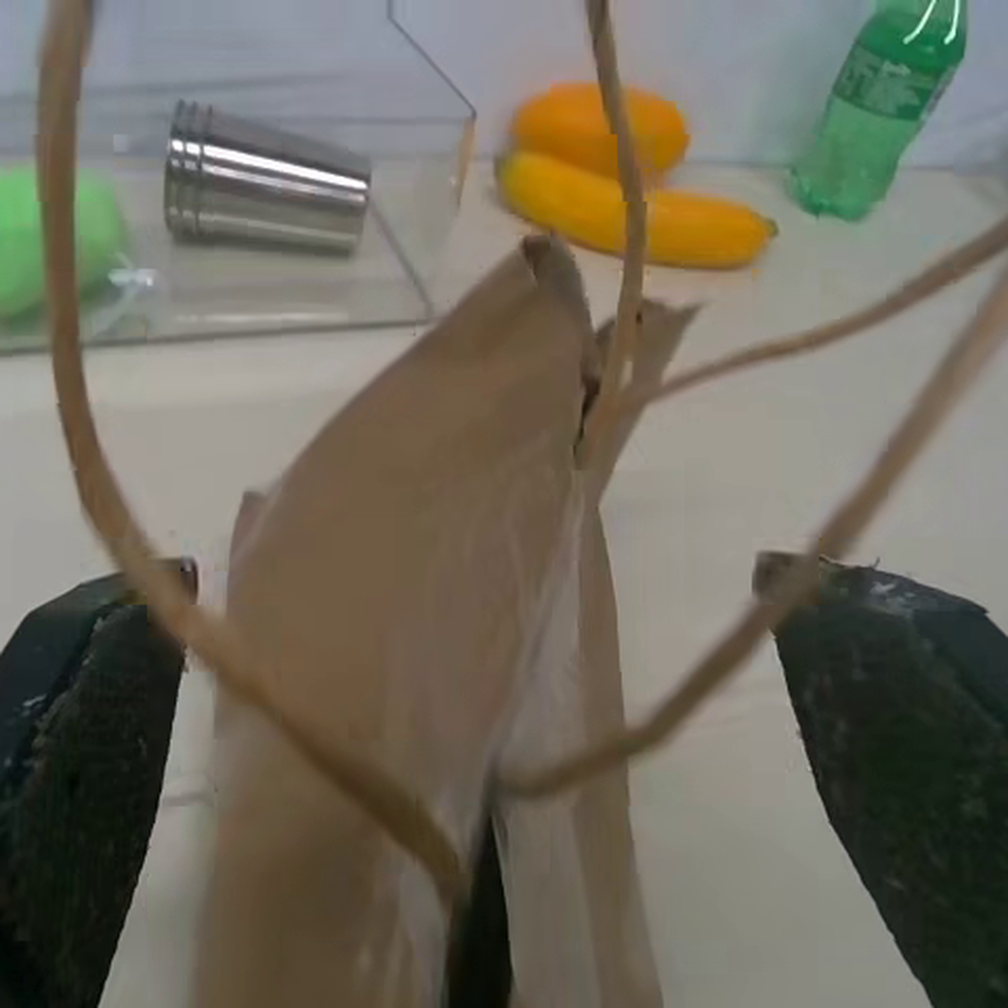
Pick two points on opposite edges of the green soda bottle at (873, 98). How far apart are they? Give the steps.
Actual size ≈ 5.8 cm
Opposite edges: (839, 79), (921, 125)
Size in pixels = sqrt((921 - 839)^2 + (125 - 79)^2) = 94 px
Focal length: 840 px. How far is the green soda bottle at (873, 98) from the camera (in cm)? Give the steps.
Depth = focal length * actual size / size in pixels = 840 * 5.8 / 94 = 51.8 cm
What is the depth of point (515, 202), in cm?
48.1
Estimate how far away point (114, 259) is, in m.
0.35
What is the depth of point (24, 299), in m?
0.34
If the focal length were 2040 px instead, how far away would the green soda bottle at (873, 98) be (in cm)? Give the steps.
Depth = focal length * actual size / size in pixels = 2040 * 5.8 / 94 = 125.9 cm
